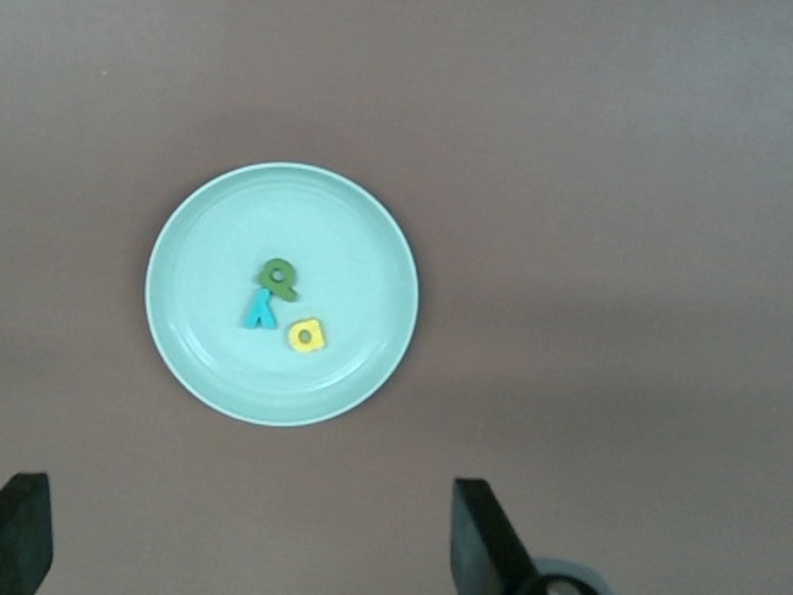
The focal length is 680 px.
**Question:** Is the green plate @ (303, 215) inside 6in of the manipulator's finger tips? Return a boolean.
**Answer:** false

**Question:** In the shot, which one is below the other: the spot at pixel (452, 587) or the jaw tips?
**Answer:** the spot at pixel (452, 587)

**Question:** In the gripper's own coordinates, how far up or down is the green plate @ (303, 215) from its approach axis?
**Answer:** up 1.6in

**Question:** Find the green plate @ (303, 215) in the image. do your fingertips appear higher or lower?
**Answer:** lower

